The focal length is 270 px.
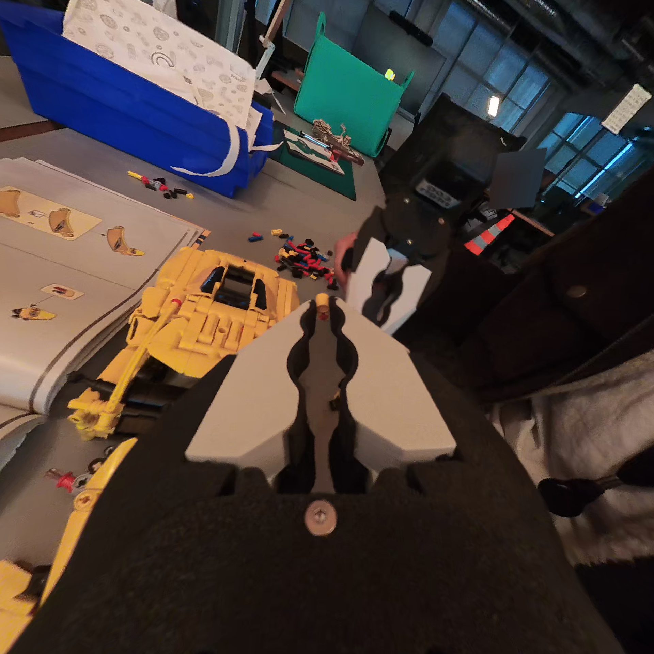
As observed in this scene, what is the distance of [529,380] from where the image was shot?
29.9 cm

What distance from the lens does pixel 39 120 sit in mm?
359

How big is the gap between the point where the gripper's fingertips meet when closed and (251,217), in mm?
337

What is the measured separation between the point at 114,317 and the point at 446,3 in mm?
7589

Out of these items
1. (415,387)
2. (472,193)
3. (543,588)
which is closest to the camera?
(543,588)

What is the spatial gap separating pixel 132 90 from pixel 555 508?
0.637 metres

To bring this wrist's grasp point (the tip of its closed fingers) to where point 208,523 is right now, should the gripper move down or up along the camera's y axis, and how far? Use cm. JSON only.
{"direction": "down", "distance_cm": 4.9}

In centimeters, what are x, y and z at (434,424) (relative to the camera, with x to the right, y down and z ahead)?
(2.8, 2.5, 7.1)

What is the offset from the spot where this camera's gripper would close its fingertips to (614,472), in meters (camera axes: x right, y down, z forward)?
(0.236, 0.133, 0.072)

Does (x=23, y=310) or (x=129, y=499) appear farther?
(x=23, y=310)

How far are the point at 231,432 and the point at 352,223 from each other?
1.926 ft

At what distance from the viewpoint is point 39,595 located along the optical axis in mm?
106

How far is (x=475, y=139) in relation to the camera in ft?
0.618

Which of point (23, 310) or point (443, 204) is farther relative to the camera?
point (443, 204)

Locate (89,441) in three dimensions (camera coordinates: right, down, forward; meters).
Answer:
(-0.142, 0.068, 0.164)

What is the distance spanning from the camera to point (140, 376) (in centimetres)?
16.3

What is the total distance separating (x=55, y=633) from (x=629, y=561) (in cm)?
31.8

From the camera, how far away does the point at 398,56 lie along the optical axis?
4943 mm

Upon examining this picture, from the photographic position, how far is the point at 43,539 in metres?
0.133

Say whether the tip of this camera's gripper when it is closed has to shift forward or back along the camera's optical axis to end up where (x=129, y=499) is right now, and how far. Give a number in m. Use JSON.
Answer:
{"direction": "back", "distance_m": 0.097}

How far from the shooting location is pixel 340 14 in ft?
15.782

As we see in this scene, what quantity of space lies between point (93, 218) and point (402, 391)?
0.357m

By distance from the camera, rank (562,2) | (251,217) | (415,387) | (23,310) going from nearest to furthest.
(415,387)
(23,310)
(251,217)
(562,2)

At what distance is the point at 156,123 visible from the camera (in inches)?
14.28

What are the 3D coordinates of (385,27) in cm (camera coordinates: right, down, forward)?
(101.8, -519.6, 475.3)

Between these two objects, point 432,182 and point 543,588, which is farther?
point 432,182

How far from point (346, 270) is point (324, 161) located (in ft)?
2.294
